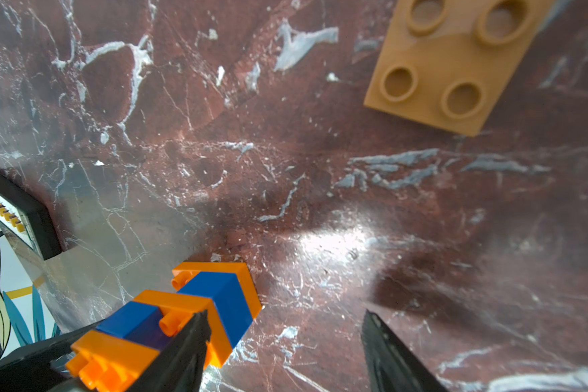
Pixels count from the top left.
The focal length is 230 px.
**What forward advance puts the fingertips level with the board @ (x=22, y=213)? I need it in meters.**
It's 0.156 m.

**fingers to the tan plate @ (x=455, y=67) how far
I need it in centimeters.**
About 10.0 cm.

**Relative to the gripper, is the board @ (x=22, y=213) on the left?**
yep

